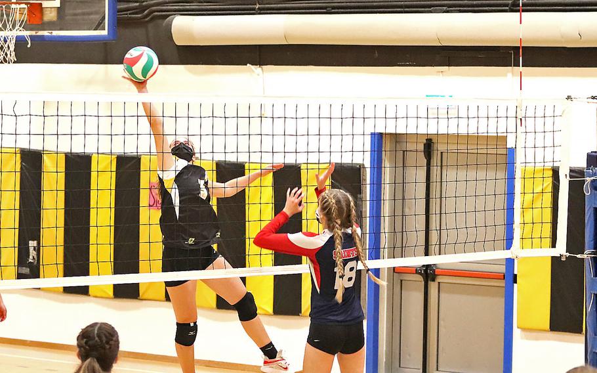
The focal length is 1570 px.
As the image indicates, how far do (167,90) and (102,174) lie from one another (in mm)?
1050

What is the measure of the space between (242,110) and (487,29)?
277 centimetres

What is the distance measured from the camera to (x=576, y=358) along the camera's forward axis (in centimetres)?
1242

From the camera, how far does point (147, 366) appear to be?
14273mm

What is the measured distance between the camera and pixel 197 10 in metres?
13.8

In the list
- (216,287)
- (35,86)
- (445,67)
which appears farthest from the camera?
(35,86)

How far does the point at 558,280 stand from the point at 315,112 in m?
2.63

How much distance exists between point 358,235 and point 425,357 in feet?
17.4

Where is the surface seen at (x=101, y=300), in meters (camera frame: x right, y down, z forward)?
(-1.88, 1.09, 14.98)

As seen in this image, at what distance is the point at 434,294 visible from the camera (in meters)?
13.7

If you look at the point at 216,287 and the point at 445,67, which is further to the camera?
the point at 445,67

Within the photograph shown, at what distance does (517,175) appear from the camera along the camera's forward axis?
1042cm

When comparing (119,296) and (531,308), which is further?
(119,296)

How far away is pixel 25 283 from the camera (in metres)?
9.95

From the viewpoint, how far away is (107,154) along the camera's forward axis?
1448cm

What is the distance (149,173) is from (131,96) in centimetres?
458

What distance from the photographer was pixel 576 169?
472 inches

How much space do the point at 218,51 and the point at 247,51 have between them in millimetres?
308

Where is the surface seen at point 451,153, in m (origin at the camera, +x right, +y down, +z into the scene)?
(1.31, -0.28, 13.46)

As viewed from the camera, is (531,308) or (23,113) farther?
(23,113)

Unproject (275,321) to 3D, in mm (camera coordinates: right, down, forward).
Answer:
(-201, 1195, 13930)

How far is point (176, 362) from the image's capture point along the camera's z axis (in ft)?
47.6

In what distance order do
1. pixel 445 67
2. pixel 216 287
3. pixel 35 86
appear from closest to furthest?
pixel 216 287, pixel 445 67, pixel 35 86
